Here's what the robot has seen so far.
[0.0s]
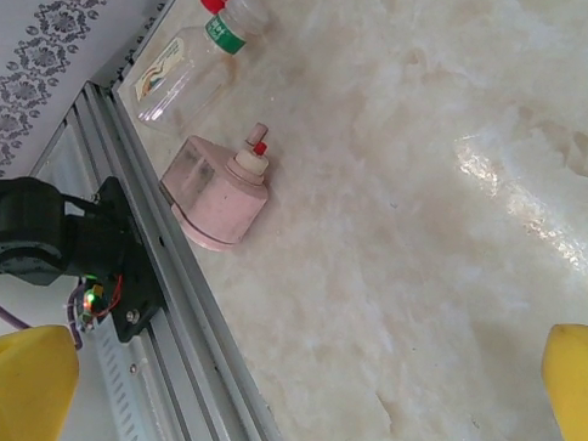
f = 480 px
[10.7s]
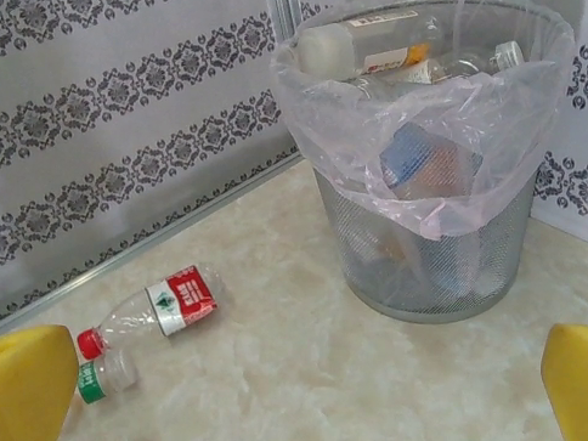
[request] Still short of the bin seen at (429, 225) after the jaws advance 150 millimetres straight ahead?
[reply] yes
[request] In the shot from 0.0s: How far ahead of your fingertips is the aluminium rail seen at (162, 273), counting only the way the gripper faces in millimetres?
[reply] 317
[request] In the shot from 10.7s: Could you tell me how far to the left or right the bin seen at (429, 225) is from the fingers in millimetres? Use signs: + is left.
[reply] -102
